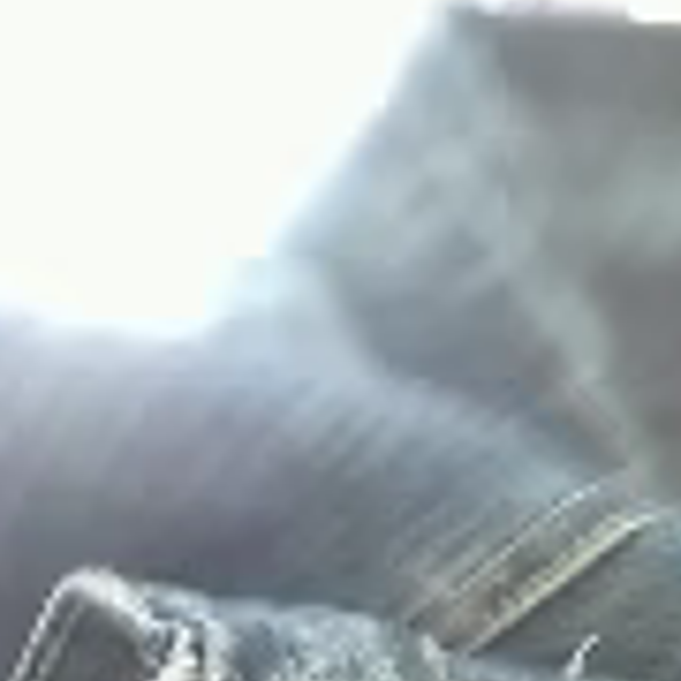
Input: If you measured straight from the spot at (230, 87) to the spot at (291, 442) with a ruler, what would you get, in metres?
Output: 0.12 metres
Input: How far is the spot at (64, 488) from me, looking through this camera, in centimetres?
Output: 23 centimetres
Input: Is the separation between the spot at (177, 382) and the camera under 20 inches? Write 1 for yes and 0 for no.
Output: 1
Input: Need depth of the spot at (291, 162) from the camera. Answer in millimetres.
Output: 333 millimetres
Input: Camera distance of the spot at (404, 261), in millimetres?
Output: 331 millimetres
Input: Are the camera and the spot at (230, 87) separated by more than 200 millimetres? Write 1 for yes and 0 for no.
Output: 1
